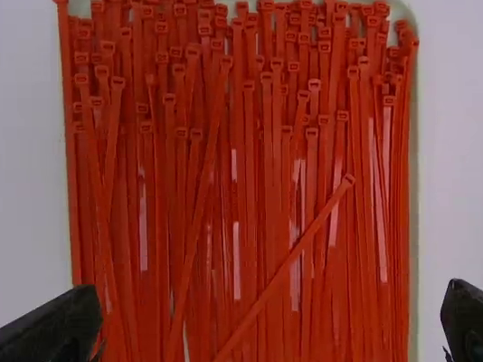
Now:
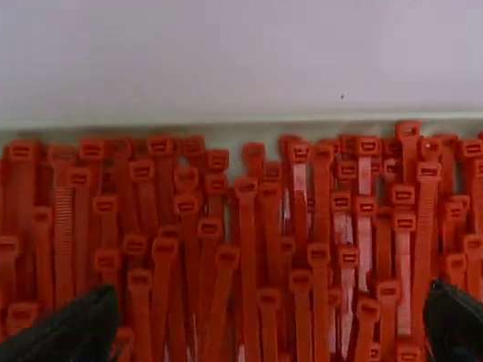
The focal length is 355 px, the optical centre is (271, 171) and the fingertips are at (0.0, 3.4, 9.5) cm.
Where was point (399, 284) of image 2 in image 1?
[321, 82]
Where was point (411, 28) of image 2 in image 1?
out of view
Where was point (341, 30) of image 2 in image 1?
out of view
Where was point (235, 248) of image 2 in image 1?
[230, 56]
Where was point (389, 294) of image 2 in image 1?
[315, 86]
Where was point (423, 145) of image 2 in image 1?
[338, 4]
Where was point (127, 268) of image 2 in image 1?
[171, 63]
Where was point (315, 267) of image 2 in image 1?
[274, 71]
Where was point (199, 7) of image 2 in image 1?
out of view
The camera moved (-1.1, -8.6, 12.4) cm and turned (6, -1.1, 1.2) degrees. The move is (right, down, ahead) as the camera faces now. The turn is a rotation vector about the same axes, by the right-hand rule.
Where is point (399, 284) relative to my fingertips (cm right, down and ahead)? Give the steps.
In image 1: (321, 82)
Lens distortion: small
Corrected for the turn = (321, 82) rotated by (-6, 1.1, -1.2) degrees = (325, 119)
Shift in y = 119 - 284 = -165 px
Pixels from centre = 119 - 171 = -52 px
Depth = (focal length · move down - pixels from centre · move ahead) / shift = (355 · (-8.6) - (-52) · 12.4) / (-165) = (-3053 - (-644.8)) / (-165) = -2408.2 / (-165) = 14.6 cm
Right of the camera = (x - centre x) · depth / focal length = (399 - 271) · 14.6 / 355 = 5.3 cm
Down from the camera = (y - centre y) · depth / focal length = (284 - 171) · 14.6 / 355 = 4.6 cm
Offset = (right, down, depth) - fingertips = (5.3, 4.6, 14.6) - (0.0, 3.4, 9.5) = (5.3, 1.2, 5.1) cm
Between the fingers? no
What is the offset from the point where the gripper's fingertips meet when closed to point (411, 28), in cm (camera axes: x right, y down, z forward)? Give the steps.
In image 1: out of view, so can't triangulate
Depth by eye ≈ 16.9 cm
Right of the camera ≈ 6.8 cm
Down from the camera ≈ -6.9 cm
Offset = (right, down, depth) - fingertips = (6.8, -6.9, 16.9) - (0.0, 3.4, 9.5) = (6.8, -10.3, 7.4) cm
Between the fingers? no
